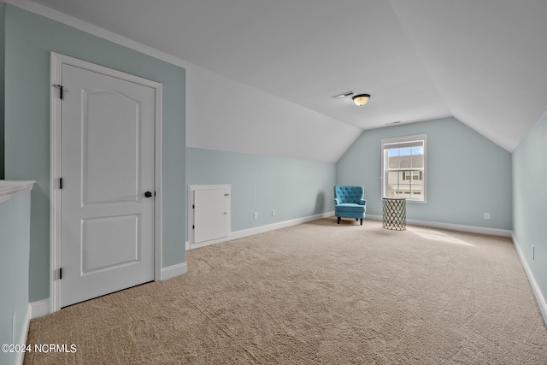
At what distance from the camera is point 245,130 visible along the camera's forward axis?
4277 mm

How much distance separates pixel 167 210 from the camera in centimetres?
266

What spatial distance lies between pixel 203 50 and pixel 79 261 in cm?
238

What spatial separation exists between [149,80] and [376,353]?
10.1ft

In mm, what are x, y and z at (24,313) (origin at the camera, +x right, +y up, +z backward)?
(-1712, -899, -1653)

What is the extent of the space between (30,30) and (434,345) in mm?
3753

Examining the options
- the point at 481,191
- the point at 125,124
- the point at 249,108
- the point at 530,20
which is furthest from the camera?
the point at 481,191

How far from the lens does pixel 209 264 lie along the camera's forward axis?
3.12 m

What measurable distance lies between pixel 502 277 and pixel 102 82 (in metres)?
4.65

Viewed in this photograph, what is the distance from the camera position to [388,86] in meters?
3.56

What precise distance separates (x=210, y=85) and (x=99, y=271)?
252 cm

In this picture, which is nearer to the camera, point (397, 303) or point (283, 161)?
point (397, 303)

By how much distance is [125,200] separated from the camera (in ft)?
7.84

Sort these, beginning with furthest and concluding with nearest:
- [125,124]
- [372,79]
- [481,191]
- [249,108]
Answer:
[481,191] → [249,108] → [372,79] → [125,124]

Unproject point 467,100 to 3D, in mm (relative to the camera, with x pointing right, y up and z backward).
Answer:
(2532, 1073, -3146)

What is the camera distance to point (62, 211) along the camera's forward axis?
2051 mm

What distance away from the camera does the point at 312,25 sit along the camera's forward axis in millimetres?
2154

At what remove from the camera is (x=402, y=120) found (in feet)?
18.0

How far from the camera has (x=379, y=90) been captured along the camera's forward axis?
369 cm

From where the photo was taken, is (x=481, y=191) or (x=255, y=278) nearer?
(x=255, y=278)

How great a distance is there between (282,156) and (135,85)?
3523 mm

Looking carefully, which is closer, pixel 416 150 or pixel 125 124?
pixel 125 124

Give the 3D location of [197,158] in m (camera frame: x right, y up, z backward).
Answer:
(-1.25, 0.40, -3.99)
